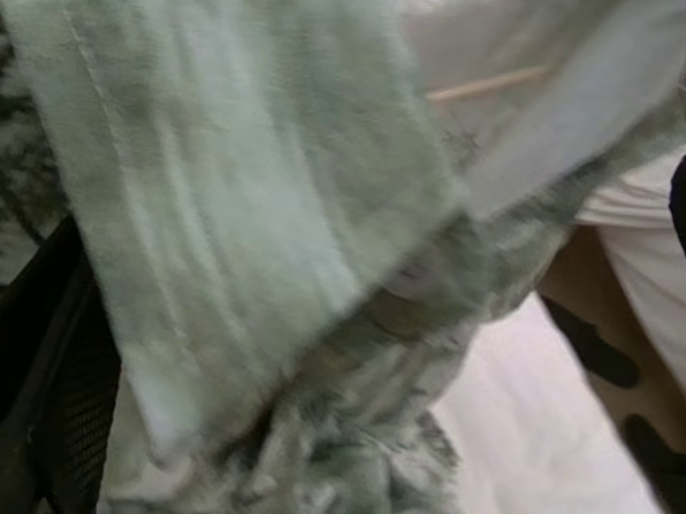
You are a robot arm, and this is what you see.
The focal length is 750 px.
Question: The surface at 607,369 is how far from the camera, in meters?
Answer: 1.519 m

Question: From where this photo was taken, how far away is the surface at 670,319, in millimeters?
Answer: 1213 mm

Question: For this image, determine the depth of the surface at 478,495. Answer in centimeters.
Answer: 66.5 cm

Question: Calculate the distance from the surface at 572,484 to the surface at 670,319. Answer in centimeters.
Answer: 61.0 cm

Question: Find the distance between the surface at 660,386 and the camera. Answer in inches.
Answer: 58.5 in

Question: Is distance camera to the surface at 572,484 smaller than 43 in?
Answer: yes

